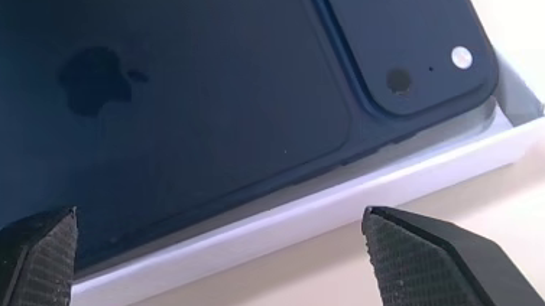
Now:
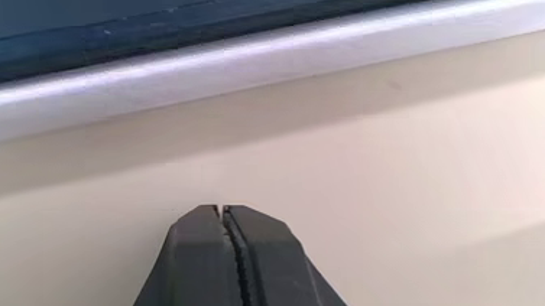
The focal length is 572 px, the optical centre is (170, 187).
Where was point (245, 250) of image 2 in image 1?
on the gripper
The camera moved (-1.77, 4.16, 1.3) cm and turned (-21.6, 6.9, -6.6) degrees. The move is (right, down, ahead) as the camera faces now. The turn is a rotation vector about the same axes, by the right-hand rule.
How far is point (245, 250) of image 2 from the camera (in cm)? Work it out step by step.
In image 1: it moves with the camera, so can't triangulate
Depth by eye ≈ 7.7 cm
